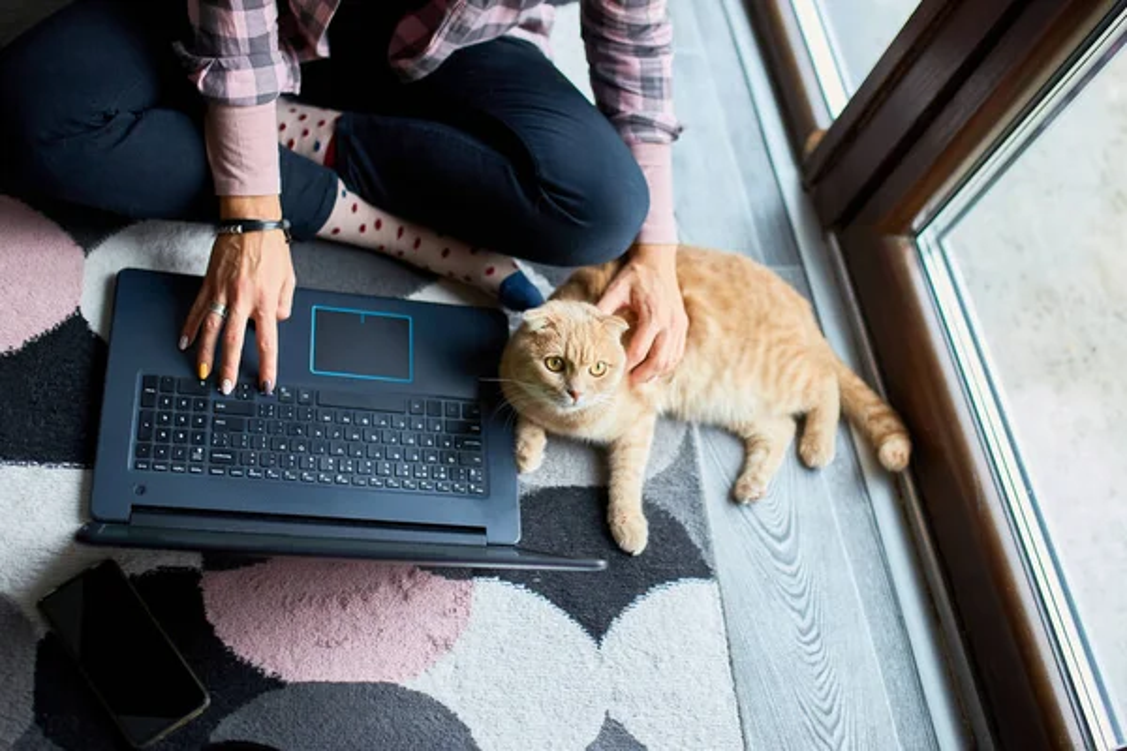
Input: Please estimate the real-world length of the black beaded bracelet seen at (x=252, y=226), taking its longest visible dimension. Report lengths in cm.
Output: around 6.1cm
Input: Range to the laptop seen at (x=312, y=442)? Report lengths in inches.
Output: around 52.5in
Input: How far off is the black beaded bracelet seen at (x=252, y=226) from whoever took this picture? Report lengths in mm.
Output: around 1315mm
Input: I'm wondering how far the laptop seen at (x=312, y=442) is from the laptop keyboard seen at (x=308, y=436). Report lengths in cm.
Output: around 0.6cm
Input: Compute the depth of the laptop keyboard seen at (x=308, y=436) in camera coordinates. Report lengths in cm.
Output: around 133.4cm
